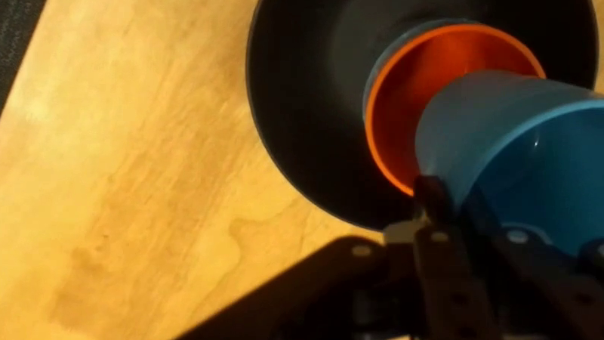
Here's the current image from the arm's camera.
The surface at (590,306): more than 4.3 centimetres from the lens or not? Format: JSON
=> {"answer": true}
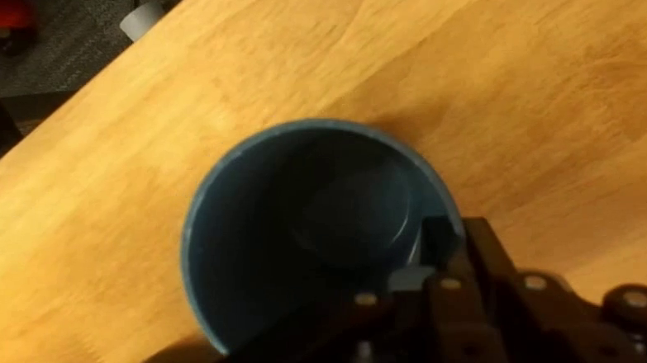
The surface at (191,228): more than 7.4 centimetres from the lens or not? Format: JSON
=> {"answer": true}
